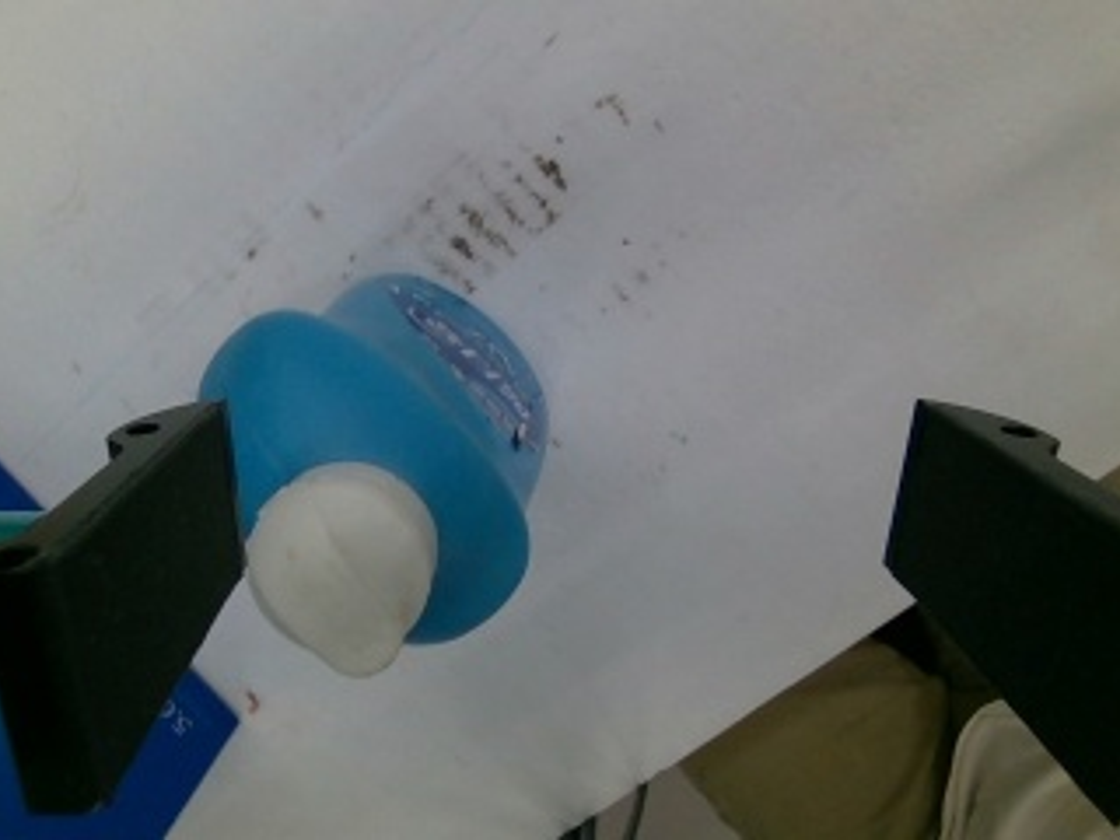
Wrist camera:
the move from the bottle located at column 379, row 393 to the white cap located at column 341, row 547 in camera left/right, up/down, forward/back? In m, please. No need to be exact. left: 0.00; down: 0.03; back: 0.03
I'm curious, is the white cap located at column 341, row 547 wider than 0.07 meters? nope
